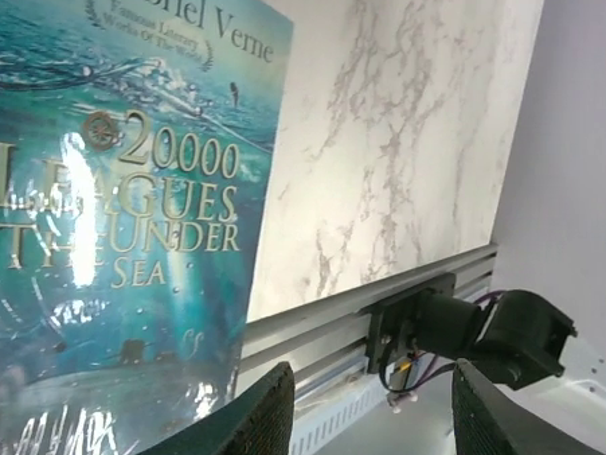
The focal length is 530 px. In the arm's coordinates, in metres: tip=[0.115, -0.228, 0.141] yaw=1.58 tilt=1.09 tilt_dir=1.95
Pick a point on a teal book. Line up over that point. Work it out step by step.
Teal book: pixel (109, 109)
Going straight down, the gripper lands at: (112, 282)
Error right in the picture ~ 0.017 m
Error up in the picture ~ 0.059 m
Picture right, in the arm's axes = (cos(yaw), sin(yaw)) = (cos(1.58), sin(1.58)) = (-0.009, 1.000)
Picture up, in the arm's axes = (-sin(yaw), cos(yaw)) = (-1.000, -0.009)
Move = error right * picture right + error up * picture up = 0.017 * (-0.009, 1.000) + 0.059 * (-1.000, -0.009) = (-0.059, 0.016) m
New position = tip + move = (0.115, -0.228) + (-0.059, 0.016) = (0.056, -0.212) m
Distance to move = sqrt((-0.059)**2 + 0.016**2) = 0.061 m
Lined up before moving (within 0.02 m)? 0.061 >= 0.02, so no
